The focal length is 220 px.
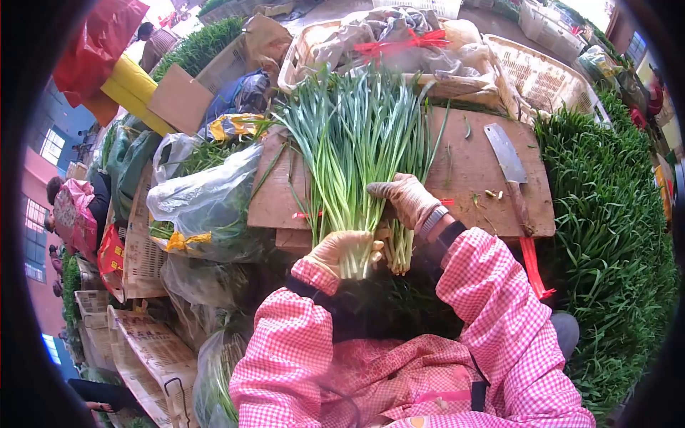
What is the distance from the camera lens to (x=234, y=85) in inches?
24.83

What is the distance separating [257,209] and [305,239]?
0.142 m

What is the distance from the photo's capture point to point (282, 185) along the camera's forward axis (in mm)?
486

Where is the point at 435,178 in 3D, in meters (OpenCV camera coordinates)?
(0.167, -0.077, 0.442)

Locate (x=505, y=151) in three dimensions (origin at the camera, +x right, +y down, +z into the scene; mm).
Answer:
(368, -155, 436)

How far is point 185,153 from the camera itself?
54.7 centimetres

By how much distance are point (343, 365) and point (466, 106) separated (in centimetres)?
66.7

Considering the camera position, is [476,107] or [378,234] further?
[476,107]

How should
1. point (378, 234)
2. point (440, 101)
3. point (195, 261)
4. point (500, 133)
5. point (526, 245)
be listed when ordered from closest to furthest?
point (378, 234) → point (526, 245) → point (500, 133) → point (440, 101) → point (195, 261)

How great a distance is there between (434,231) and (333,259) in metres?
0.151

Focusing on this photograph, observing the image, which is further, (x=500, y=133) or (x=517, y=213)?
(x=500, y=133)

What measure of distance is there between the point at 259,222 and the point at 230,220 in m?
0.088

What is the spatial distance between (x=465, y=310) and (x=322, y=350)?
20.2cm

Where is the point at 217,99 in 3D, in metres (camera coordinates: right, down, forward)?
(-0.532, -0.440, 0.631)

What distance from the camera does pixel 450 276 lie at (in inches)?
9.74

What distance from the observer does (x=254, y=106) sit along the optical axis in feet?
2.067

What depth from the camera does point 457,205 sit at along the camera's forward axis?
41.8 cm

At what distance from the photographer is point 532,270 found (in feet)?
1.214

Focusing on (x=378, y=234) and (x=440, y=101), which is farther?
(x=440, y=101)

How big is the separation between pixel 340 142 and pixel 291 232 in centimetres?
21.8

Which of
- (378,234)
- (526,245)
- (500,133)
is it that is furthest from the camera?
(500,133)

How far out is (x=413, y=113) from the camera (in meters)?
0.465

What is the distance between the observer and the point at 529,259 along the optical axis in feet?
1.249
